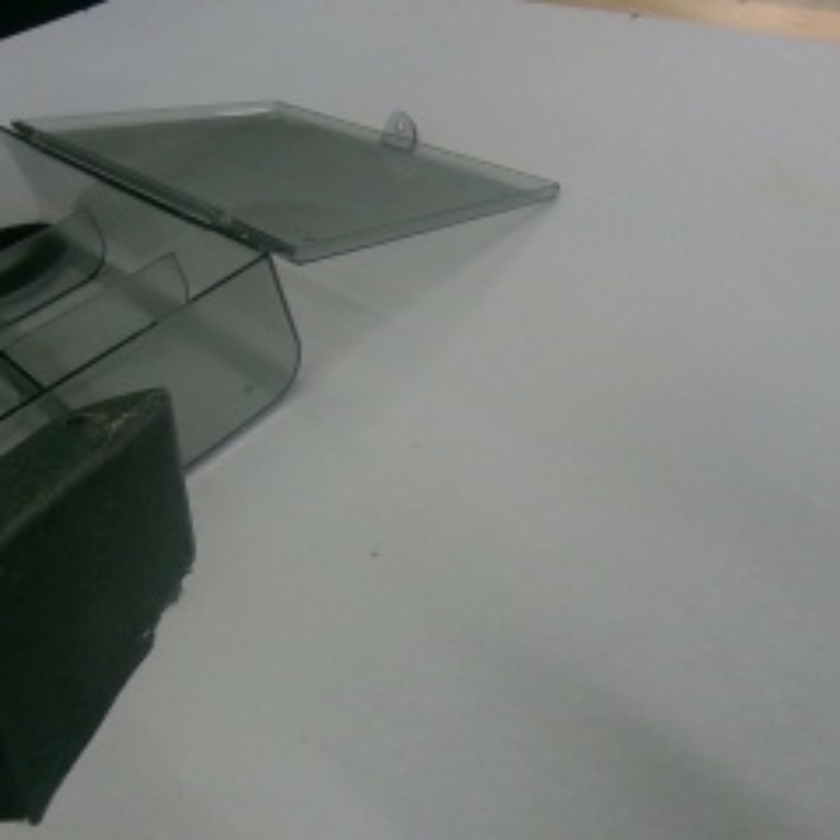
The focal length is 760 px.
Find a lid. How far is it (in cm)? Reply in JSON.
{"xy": [313, 183], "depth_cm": 31.9}
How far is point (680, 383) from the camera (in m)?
0.213
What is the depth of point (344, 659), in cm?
16.4
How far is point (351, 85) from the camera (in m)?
0.395
